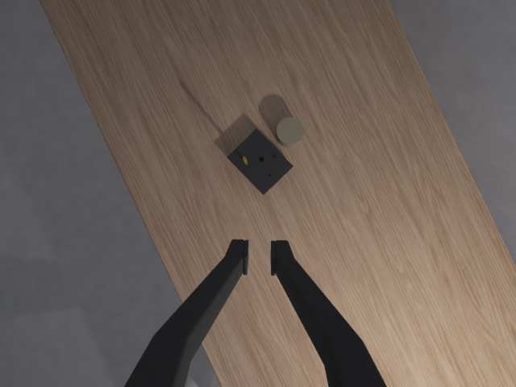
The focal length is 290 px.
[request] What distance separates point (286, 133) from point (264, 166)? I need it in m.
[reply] 0.062 meters.
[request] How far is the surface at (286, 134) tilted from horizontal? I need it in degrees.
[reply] 0°.
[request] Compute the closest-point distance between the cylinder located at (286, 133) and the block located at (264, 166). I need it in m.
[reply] 0.013 meters.
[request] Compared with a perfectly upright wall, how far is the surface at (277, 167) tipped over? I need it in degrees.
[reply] 90°.
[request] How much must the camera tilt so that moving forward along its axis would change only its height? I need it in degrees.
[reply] 0°.
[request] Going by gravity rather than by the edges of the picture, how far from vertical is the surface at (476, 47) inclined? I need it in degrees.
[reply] 0°.
